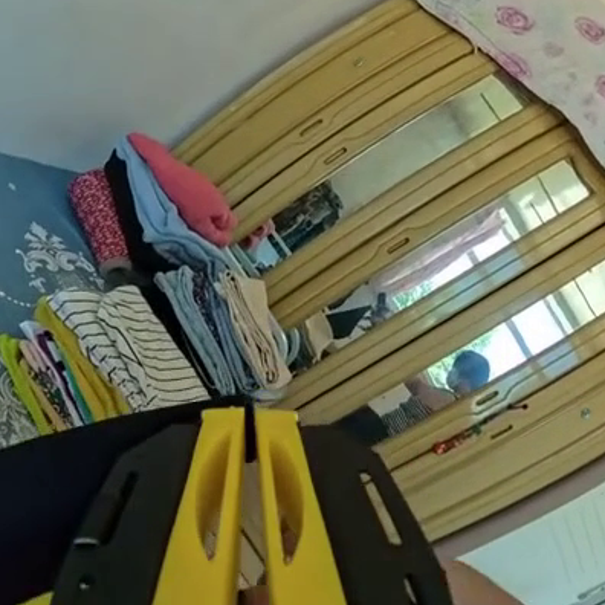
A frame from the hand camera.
Operator: how far away is the point at (34, 167) from the point at (145, 199)
Answer in metres.
Robot: ~0.42 m.
Operator: Distance of the point at (272, 81) relative to the point at (113, 112) (metres)?
Robot: ~0.60 m.
Operator: What distance is the point at (550, 240) from the camera at (metres)?
Robot: ~1.41 m.
Operator: How far off is the point at (145, 199) from whoever took this picture (metres)?
Robot: ~1.15 m.
